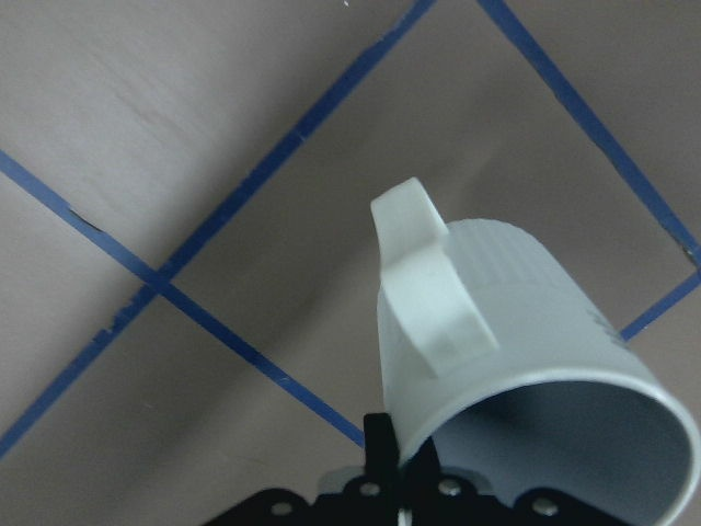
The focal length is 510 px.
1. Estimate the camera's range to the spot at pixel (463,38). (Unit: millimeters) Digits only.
252
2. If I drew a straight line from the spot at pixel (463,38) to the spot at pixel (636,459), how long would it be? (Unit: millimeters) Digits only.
200
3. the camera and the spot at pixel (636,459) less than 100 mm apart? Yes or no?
No.
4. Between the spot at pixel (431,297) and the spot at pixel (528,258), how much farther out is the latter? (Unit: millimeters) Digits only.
43
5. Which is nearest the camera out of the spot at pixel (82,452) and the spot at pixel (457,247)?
spot at pixel (457,247)
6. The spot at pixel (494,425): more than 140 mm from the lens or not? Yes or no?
Yes.
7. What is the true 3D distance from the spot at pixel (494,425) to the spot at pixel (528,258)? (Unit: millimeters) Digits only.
69
